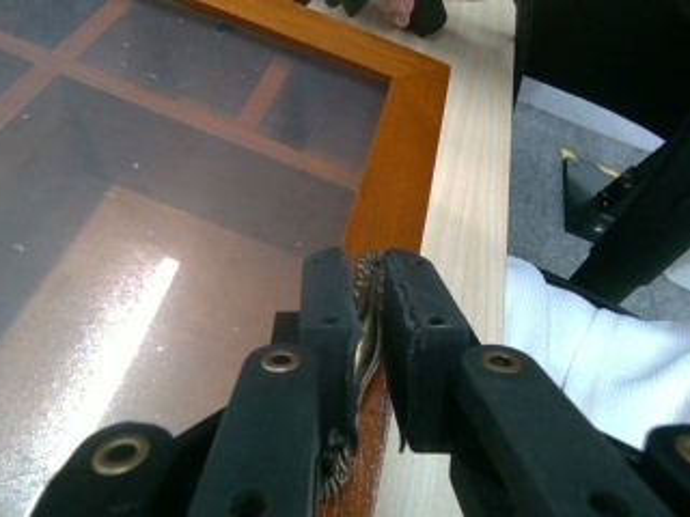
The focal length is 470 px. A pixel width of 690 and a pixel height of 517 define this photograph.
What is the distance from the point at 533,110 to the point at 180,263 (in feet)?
5.428

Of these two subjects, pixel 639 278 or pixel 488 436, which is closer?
pixel 488 436

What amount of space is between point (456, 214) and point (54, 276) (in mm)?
186

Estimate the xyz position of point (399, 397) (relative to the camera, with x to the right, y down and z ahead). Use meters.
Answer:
(0.010, 0.025, 0.085)

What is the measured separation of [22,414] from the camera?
0.127m

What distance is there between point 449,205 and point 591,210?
1.292 meters

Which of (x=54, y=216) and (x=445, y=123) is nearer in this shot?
(x=54, y=216)

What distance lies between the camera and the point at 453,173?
0.869 feet

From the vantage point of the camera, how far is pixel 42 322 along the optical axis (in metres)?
0.151

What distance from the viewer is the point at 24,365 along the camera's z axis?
138mm

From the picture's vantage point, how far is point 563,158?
4.894 feet

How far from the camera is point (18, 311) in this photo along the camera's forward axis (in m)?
0.150

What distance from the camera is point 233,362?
0.166 meters

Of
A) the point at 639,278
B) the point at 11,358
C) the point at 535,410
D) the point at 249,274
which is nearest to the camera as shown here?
the point at 535,410

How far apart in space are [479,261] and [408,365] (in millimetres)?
168

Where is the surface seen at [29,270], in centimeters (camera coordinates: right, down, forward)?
(-11.3, 0.4, 16.0)

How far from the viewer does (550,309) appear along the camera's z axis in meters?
0.314

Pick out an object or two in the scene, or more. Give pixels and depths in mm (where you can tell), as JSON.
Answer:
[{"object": "small brass latch", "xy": [369, 328]}, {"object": "white sleeve", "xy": [641, 356], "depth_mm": 312}]
